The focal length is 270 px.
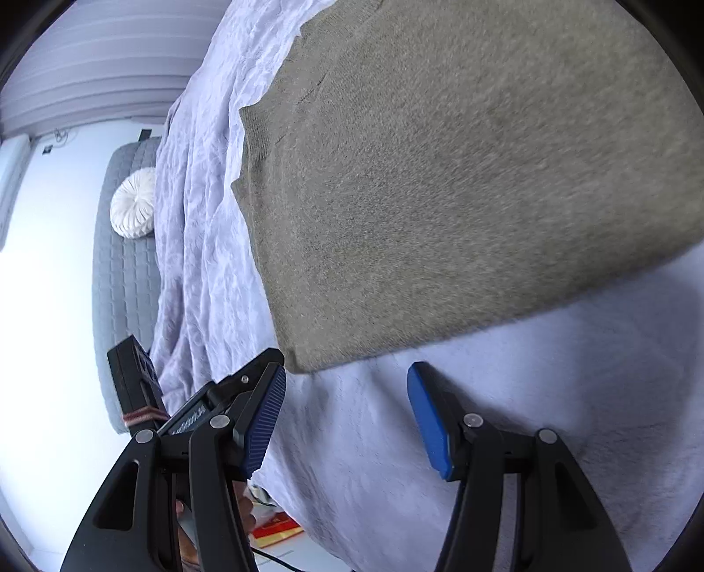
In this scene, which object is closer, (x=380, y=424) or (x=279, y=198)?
(x=380, y=424)

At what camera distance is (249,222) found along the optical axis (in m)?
0.256

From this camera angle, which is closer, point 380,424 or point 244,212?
point 380,424

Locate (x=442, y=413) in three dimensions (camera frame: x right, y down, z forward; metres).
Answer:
(0.033, 0.039, 0.083)

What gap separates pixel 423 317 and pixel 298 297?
106mm

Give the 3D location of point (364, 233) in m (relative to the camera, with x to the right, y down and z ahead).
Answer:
(0.010, -0.033, 0.134)

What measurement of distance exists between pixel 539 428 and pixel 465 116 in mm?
121

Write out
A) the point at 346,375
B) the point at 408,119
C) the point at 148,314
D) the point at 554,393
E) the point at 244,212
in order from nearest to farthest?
the point at 554,393 → the point at 408,119 → the point at 346,375 → the point at 244,212 → the point at 148,314

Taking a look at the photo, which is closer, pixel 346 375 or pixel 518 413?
pixel 518 413

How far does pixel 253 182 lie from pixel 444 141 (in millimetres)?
207

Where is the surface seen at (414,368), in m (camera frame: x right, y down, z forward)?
(0.030, 0.030, 0.113)

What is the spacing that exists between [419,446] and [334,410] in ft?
0.242

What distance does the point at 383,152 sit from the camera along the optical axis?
11.5cm

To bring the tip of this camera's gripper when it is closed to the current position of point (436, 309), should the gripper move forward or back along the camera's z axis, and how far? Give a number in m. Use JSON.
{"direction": "back", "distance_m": 0.022}

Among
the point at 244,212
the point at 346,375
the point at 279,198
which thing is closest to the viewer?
the point at 346,375

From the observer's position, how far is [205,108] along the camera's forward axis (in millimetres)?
545

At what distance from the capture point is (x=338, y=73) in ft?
0.426

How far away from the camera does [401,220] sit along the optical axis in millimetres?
115

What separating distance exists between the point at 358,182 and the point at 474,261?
2.92 inches

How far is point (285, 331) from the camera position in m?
0.217

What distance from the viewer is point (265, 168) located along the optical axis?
22.3 cm

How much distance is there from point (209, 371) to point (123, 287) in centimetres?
75.1

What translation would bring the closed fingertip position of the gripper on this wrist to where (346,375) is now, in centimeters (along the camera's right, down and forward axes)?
(0.0, 1.1, 3.6)

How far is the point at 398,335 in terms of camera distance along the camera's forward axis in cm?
12.5

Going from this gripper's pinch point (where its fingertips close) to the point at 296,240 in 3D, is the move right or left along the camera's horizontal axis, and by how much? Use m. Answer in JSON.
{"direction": "left", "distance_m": 0.035}

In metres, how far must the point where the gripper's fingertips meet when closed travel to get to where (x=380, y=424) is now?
0.043

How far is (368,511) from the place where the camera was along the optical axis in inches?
6.19
